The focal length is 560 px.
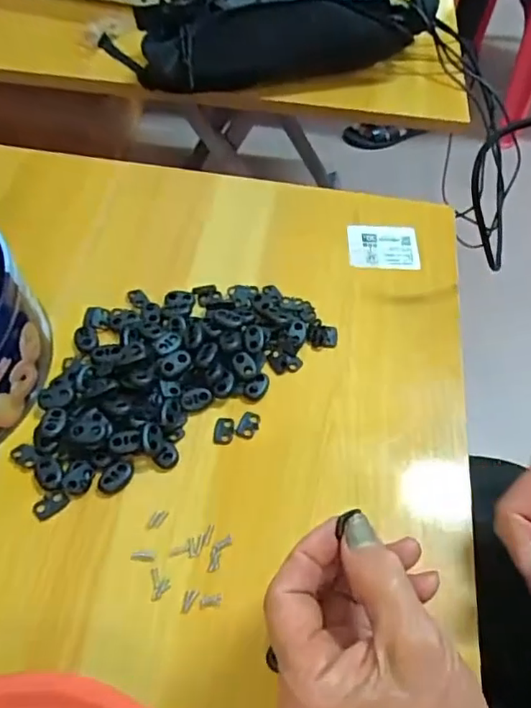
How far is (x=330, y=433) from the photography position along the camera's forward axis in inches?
14.76

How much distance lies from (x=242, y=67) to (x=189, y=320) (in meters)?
0.32

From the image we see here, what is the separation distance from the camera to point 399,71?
62.1 centimetres

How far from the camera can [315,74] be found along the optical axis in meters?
0.61

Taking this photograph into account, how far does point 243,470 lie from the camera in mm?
359

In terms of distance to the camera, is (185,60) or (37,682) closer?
(37,682)

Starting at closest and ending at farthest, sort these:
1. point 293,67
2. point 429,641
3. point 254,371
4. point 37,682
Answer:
point 429,641, point 37,682, point 254,371, point 293,67

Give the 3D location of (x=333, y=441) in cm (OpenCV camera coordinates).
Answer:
(4.8, 6.0, 37.3)

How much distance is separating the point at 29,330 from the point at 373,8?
45.2cm

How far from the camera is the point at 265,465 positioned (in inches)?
14.25

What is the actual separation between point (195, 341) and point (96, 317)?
0.08 m

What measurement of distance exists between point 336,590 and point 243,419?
0.14 m

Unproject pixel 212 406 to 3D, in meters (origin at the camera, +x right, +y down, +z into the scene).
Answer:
(-0.032, 0.036, 0.382)

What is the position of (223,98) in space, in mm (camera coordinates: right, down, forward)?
(-38, -263, 600)

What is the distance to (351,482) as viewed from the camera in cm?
35.9

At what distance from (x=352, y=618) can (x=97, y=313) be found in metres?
0.28

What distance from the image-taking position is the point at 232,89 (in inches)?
23.11

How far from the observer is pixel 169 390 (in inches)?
14.84

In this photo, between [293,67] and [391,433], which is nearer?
[391,433]

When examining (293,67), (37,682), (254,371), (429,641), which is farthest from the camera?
(293,67)

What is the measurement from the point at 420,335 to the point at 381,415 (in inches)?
3.09

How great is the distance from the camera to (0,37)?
73.9cm

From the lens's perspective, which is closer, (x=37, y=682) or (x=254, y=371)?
(x=37, y=682)
